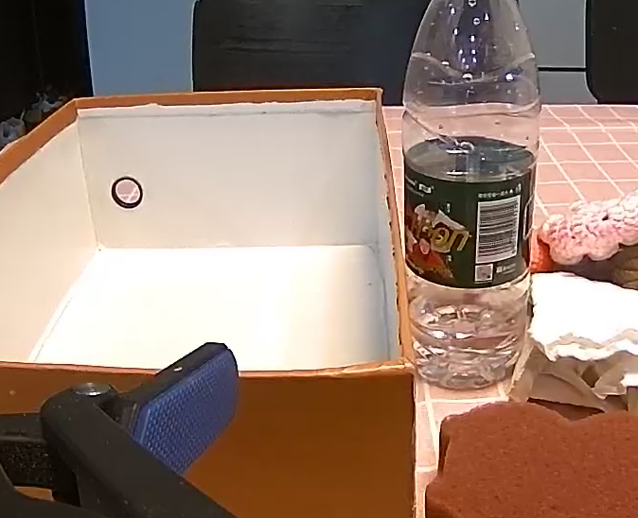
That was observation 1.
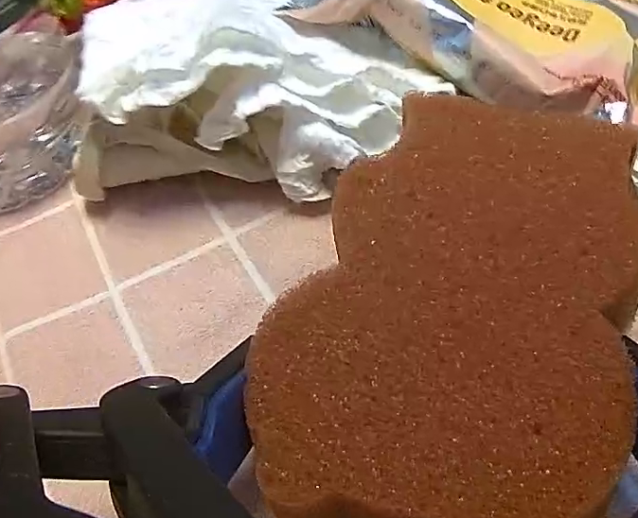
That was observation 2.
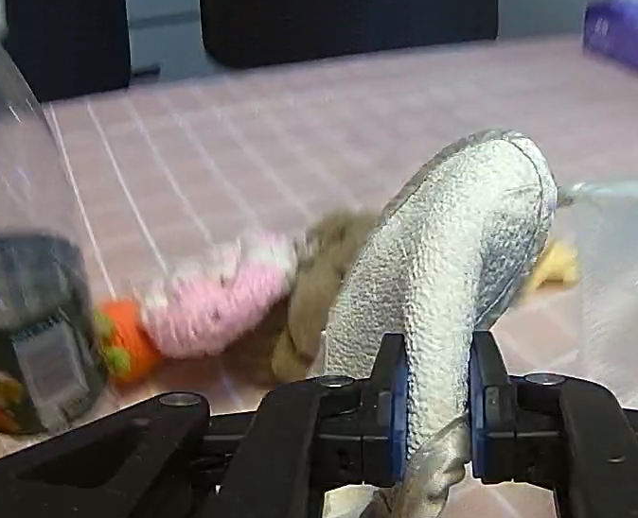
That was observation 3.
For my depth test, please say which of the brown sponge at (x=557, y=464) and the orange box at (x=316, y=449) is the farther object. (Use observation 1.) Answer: the brown sponge
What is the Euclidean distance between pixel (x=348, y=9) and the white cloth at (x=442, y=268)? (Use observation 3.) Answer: 29.5 in
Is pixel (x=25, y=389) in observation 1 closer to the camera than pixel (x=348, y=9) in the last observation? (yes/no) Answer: yes
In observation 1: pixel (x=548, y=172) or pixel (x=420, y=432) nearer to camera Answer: pixel (x=420, y=432)
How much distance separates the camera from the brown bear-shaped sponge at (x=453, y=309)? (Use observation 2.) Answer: 5.2 in
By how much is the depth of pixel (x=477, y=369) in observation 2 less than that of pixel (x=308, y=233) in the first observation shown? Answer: 14.1 in
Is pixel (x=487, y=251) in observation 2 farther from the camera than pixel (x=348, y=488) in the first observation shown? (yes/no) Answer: no
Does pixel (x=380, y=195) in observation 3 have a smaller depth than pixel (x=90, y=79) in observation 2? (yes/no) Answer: no
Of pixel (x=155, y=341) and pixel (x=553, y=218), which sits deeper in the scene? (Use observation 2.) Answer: pixel (x=155, y=341)
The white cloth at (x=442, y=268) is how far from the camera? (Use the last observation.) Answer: 5.8 in
